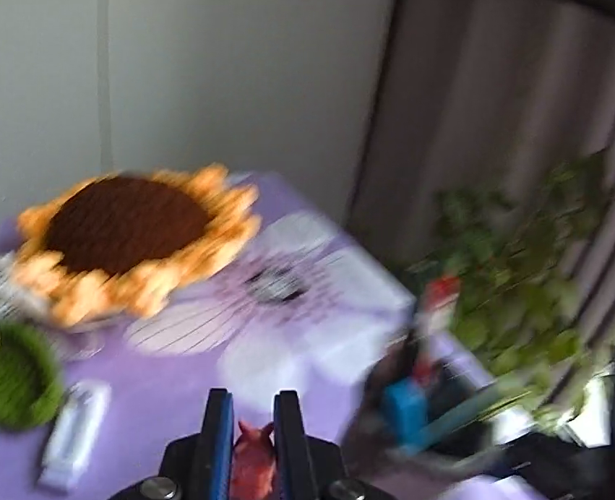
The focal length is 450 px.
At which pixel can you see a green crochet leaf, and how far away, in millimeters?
(19, 384), 236 millimeters

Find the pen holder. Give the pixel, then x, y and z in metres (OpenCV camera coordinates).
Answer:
[409,420], at (0.042, 0.067, 0.164)

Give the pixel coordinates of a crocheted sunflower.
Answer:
(134, 233)

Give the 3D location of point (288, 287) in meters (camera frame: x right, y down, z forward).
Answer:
(-0.017, 0.034, 0.393)

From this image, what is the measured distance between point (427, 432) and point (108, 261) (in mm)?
233

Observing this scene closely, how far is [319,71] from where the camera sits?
0.792m

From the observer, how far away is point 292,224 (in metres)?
0.479

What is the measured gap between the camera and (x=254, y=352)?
323 millimetres

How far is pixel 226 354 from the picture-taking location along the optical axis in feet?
1.038

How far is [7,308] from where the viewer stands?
25.7 cm

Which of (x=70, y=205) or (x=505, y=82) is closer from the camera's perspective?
(x=70, y=205)

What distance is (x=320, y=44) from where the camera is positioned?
2.479 feet

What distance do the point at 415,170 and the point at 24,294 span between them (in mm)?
816

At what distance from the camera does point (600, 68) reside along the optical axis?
557 millimetres

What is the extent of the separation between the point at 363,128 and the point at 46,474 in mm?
883

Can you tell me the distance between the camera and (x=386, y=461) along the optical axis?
0.164 meters

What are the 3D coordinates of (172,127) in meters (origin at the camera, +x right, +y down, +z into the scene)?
(-0.217, -0.205, 0.687)

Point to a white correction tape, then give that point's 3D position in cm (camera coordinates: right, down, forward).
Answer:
(73,435), at (-13.8, 10.9, 22.0)

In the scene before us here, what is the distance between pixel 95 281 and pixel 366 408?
0.670 ft

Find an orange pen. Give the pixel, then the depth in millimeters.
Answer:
(254,464), 107 millimeters

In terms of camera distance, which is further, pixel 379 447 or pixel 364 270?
pixel 364 270

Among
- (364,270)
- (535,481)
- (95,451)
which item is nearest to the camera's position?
(535,481)
